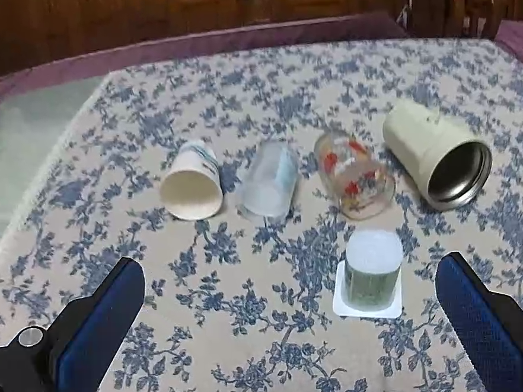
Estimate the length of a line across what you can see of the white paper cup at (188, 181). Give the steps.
Real size: about 7.0 cm
Endpoints: (159, 187), (220, 176)
Size in the image = sqrt((220 - 159)^2 + (187 - 176)^2) = 62 px
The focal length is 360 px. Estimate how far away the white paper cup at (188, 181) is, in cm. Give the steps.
Depth = focal length * real size / size in the image = 360 * 7.0 / 62 = 40.6 cm
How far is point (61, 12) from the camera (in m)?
1.338
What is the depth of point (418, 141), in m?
0.391
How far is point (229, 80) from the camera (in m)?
0.708
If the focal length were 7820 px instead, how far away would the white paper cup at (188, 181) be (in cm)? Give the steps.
Depth = focal length * real size / size in the image = 7820 * 7.0 / 62 = 882.9 cm
